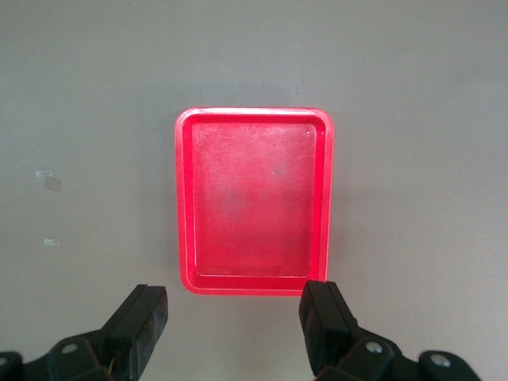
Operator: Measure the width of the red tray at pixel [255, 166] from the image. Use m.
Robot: Somewhere near 0.262 metres.
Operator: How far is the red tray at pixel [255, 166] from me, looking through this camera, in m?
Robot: About 0.546 metres.
